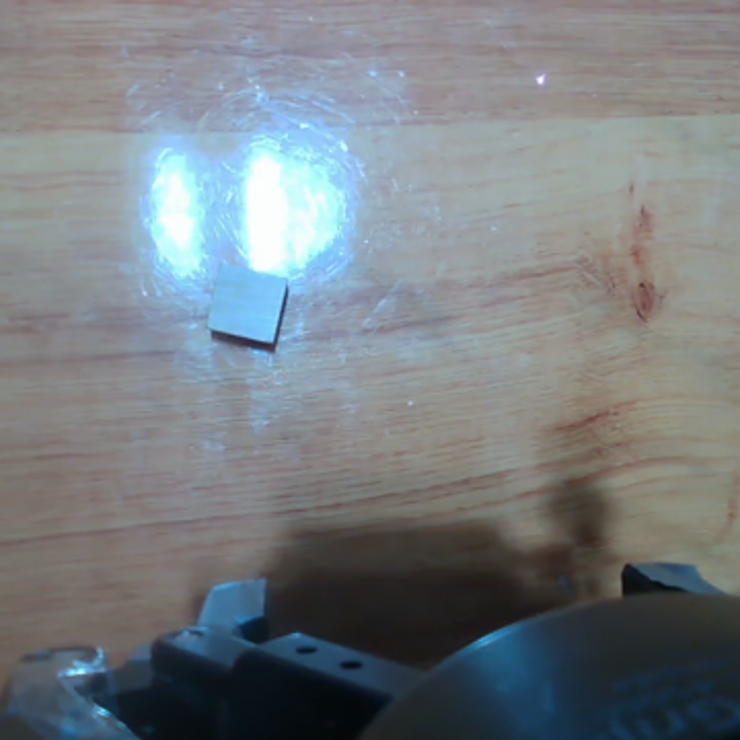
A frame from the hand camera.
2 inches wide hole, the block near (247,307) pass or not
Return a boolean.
true
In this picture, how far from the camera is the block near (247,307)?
approximately 39.8 centimeters
